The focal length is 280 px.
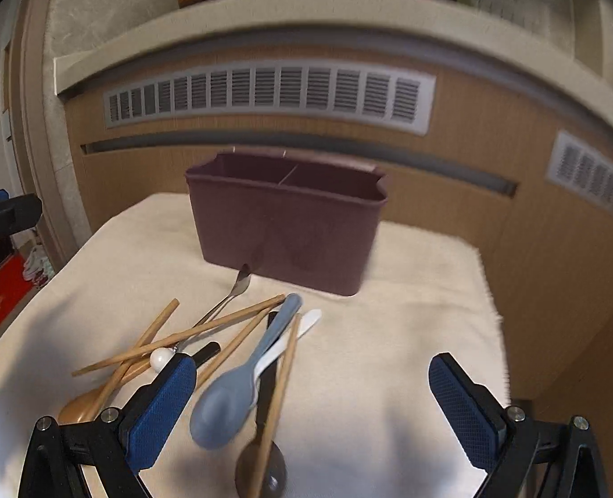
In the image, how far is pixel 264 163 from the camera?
29.0 cm

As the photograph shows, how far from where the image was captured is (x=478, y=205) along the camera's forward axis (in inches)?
13.27

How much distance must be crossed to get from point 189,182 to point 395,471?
287 millimetres

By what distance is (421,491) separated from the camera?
110 mm

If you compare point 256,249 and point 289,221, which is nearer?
point 289,221

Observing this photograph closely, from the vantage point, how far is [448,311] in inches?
9.46

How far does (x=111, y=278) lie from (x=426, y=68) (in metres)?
0.46

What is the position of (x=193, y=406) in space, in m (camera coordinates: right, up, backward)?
(-0.082, -0.111, -0.162)

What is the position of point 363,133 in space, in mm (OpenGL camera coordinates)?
(74, 154, -338)

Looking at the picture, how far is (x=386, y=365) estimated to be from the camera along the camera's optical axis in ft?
0.65

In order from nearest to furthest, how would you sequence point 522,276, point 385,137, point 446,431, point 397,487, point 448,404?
point 448,404
point 397,487
point 446,431
point 385,137
point 522,276

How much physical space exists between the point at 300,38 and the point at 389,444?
43.8 cm

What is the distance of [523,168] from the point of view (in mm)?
285

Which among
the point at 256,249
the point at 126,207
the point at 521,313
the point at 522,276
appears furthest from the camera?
the point at 126,207

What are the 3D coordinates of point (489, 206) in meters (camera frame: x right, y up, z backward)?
(0.261, 0.068, -0.331)

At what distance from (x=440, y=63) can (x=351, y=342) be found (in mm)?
341

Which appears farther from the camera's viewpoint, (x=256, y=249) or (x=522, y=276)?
(x=522, y=276)

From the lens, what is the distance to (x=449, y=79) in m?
0.26

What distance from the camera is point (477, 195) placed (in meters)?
0.33

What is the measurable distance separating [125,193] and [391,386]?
24.48 inches

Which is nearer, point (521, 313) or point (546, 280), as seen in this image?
point (546, 280)

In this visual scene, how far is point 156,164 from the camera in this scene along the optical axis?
455 mm

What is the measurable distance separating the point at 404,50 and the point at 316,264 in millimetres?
286
